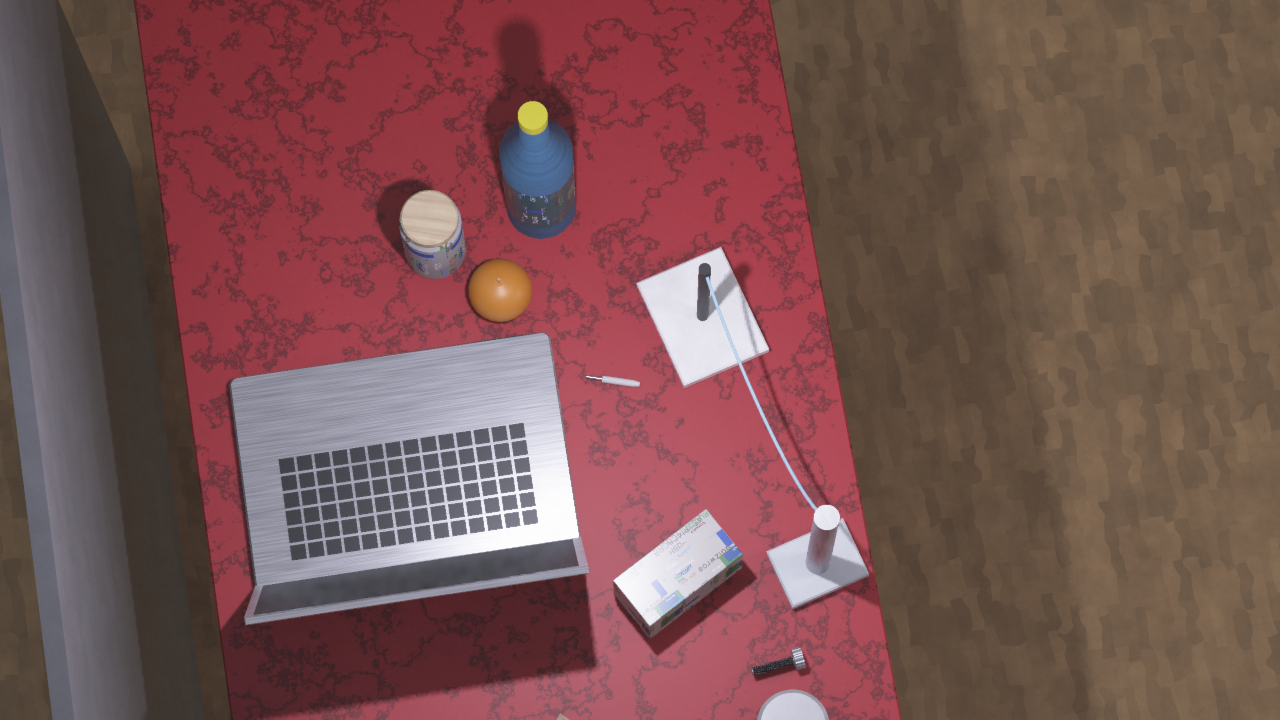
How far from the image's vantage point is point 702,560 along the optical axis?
388.9 cm

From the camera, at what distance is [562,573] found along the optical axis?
374.4cm

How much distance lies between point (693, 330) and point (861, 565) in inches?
12.26

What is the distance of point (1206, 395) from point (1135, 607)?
0.300 m

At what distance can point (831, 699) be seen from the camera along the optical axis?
12.866 ft

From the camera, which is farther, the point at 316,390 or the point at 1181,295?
the point at 1181,295

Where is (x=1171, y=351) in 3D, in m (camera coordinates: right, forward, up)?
(0.698, 4.919, 0.011)

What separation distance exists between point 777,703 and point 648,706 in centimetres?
17.2

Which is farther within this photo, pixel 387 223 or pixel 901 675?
pixel 901 675

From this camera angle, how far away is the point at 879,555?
4.849 m

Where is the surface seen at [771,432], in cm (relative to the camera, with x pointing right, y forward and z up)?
(13.6, 387.6, -7.5)

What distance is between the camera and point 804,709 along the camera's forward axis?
3.808 meters

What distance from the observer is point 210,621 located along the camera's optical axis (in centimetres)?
482.9

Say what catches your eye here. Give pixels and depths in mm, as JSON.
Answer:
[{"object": "bolt", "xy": [782, 663], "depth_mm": 3916}, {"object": "box", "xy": [677, 573], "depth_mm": 3886}]

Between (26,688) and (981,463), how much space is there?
1.267 metres

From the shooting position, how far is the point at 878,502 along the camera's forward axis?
486.7cm

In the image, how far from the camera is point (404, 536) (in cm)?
395.6
